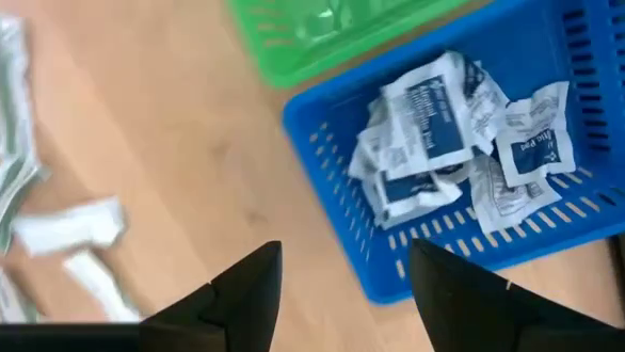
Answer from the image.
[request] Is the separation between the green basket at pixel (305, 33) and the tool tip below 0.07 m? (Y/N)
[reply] N
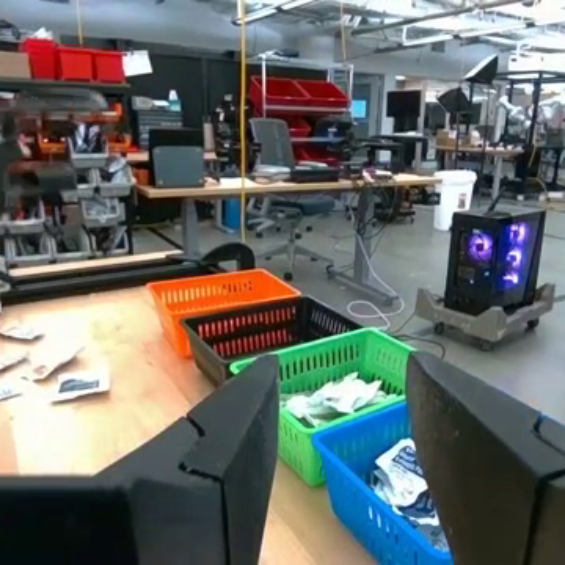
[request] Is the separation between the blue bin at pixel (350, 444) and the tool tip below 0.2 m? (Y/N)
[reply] N
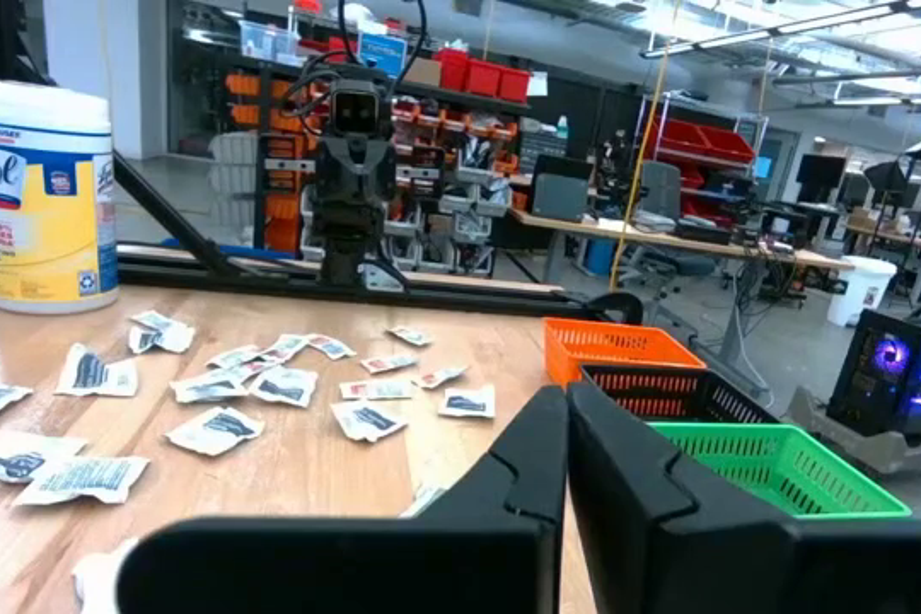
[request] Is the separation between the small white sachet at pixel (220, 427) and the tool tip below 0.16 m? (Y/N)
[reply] N
